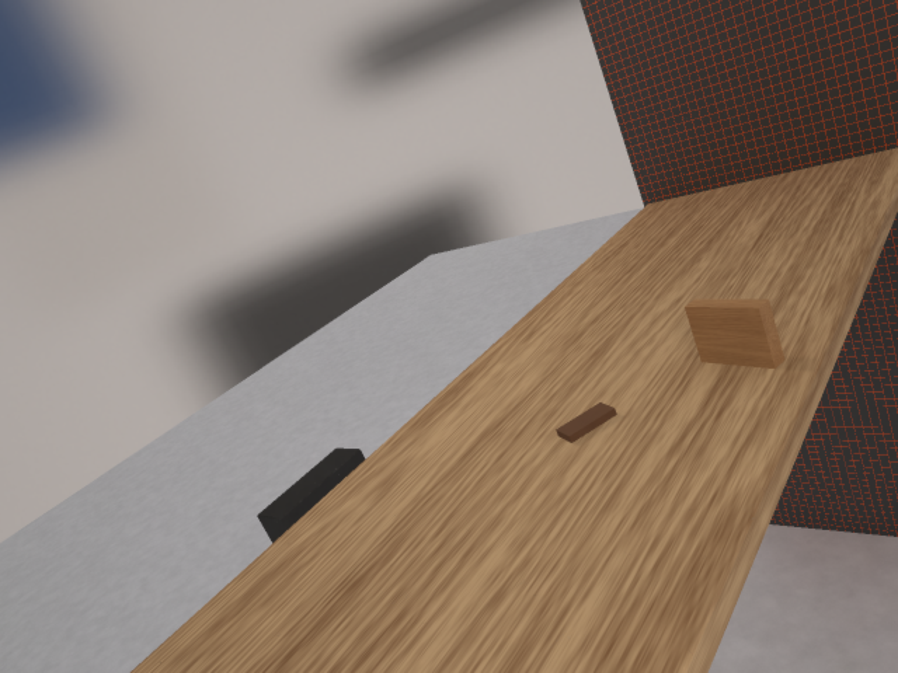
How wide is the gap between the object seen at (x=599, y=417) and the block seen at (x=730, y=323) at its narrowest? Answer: around 0.13 metres
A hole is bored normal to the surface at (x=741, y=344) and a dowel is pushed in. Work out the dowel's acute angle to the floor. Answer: around 0°
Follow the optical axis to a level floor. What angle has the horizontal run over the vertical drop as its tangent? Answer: around 73°
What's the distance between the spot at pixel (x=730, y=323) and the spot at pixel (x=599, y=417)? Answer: around 0.18 metres
